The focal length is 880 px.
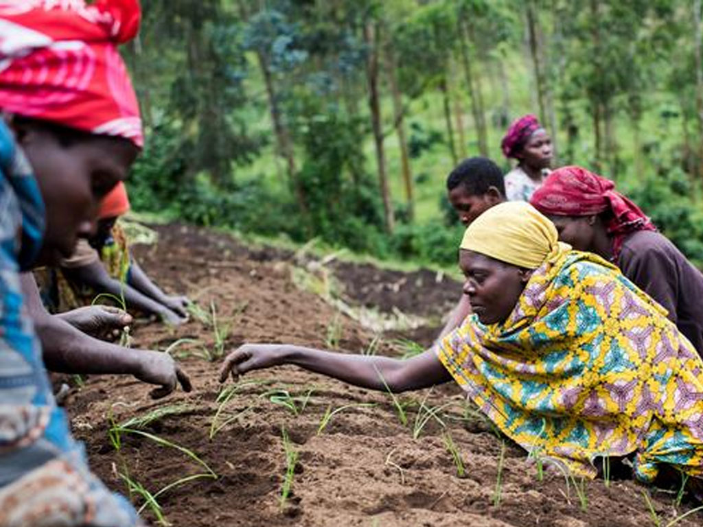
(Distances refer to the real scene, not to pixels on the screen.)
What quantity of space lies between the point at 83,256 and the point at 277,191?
1478 centimetres

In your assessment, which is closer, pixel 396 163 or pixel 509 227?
pixel 509 227

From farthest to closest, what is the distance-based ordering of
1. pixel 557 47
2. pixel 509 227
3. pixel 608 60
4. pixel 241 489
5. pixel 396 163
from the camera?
pixel 396 163 > pixel 557 47 > pixel 608 60 > pixel 509 227 > pixel 241 489

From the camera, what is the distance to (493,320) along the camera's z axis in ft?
11.9

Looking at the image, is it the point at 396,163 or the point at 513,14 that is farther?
the point at 396,163

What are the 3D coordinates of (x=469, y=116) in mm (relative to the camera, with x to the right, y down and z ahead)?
(4462, -5581, 33281)

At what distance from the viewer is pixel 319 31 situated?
1723cm

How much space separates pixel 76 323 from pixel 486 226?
1.61 m

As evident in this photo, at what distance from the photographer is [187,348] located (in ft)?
16.4

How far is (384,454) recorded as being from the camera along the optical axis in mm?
3293

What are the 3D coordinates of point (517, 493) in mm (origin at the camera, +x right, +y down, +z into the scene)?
(584, 808, 3080)

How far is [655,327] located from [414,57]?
50.8ft

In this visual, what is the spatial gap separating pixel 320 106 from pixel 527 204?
48.8ft

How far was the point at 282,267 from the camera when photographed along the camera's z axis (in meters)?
9.73

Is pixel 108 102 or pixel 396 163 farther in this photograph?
pixel 396 163

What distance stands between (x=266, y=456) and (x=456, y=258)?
14.3 metres

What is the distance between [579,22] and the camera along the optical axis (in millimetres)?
18516

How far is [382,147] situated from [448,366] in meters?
14.1

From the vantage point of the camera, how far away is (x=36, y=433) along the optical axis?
61.2 inches

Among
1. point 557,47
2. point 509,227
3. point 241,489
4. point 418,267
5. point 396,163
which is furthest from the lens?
point 396,163

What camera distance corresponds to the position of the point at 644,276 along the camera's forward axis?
4.06 m

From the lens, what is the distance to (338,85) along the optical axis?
19.4 m

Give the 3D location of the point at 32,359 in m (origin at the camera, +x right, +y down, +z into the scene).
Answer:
(-0.57, 0.17, 1.58)
